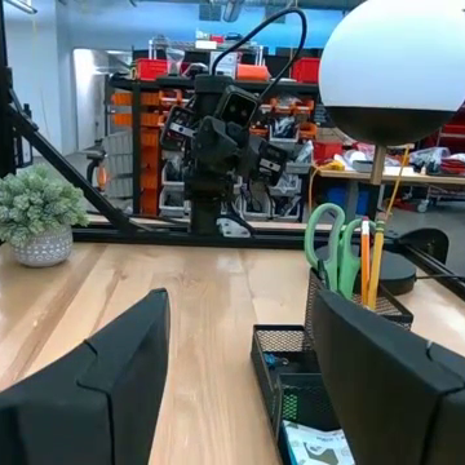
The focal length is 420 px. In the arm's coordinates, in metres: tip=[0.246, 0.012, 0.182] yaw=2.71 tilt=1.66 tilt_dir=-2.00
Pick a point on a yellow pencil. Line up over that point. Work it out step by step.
Yellow pencil: pixel (376, 253)
Going straight down, the gripper lands: below the picture
Error right in the picture: about 0.152 m
Error up in the picture: about 0.260 m
Picture right, in the arm's axes = (cos(yaw), sin(yaw)) = (cos(2.71), sin(2.71)) = (-0.908, 0.418)
Picture up, in the arm's axes = (-sin(yaw), cos(yaw)) = (-0.418, -0.908)
Move = error right * picture right + error up * picture up = 0.152 * (-0.908, 0.418) + 0.260 * (-0.418, -0.908) = (-0.247, -0.173) m
New position = tip + move = (0.246, 0.012) + (-0.247, -0.173) = (-0.001, -0.161) m
Length of the move = sqrt((-0.247)^2 + (-0.173)^2) = 0.302 m
Lined up to begin with (within 0.02 m)? 0.302 >= 0.02, so no
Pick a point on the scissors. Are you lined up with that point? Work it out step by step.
Scissors: pixel (340, 266)
Going straight down, the gripper lands: below the picture
Error right in the picture: about 0.127 m
Error up in the picture: about 0.278 m
Picture right, in the arm's axes = (cos(yaw), sin(yaw)) = (cos(2.71), sin(2.71)) = (-0.908, 0.418)
Picture up, in the arm's axes = (-sin(yaw), cos(yaw)) = (-0.418, -0.908)
Move = error right * picture right + error up * picture up = 0.127 * (-0.908, 0.418) + 0.278 * (-0.418, -0.908) = (-0.232, -0.199) m
New position = tip + move = (0.246, 0.012) + (-0.232, -0.199) = (0.014, -0.187) m
Length of the move = sqrt((-0.232)^2 + (-0.199)^2) = 0.306 m
Lined up (within 0.02 m)? 0.306 >= 0.02, so no
